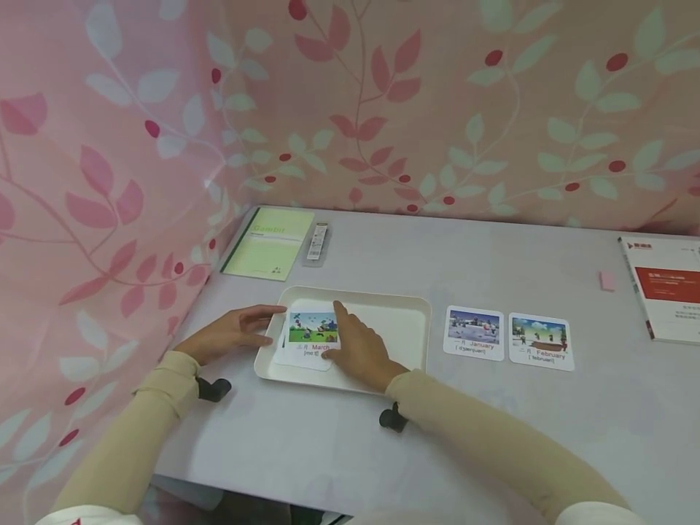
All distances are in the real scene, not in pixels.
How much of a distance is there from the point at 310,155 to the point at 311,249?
0.685 ft

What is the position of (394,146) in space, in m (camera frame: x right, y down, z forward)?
(0.079, -0.229, 0.602)

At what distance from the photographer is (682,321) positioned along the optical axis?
0.52 metres

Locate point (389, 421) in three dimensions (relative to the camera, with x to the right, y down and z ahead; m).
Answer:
(0.055, 0.242, 0.465)

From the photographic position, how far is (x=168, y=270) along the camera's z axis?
0.60 m

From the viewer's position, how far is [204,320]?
0.65 metres

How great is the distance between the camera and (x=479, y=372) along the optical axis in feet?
1.74

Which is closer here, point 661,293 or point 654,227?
point 661,293

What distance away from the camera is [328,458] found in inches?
19.01

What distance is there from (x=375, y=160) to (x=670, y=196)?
0.54 metres

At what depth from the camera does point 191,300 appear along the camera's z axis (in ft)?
2.16

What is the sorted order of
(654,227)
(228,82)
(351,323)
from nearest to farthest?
(351,323) → (228,82) → (654,227)

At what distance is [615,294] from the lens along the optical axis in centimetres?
57.7

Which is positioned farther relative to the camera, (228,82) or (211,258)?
(211,258)

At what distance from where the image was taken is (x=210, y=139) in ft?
1.85

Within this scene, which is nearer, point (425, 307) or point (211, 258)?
point (425, 307)

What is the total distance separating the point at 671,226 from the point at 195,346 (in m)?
0.92

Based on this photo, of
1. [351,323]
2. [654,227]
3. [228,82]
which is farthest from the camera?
[654,227]

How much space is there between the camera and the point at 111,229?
0.42m

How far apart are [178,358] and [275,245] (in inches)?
13.12

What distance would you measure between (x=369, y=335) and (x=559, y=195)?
48.7 centimetres

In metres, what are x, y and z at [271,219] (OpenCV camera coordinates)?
(-0.181, -0.111, 0.807)

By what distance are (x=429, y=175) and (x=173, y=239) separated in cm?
47.3
